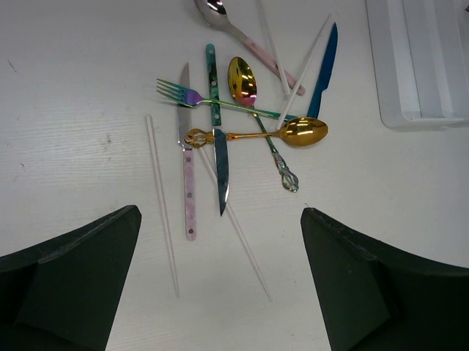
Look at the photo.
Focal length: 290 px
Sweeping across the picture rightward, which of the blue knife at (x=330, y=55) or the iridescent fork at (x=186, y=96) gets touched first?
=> The iridescent fork
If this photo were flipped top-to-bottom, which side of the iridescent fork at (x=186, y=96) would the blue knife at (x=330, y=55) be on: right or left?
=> Right
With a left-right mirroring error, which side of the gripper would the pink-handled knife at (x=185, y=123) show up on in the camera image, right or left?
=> Right
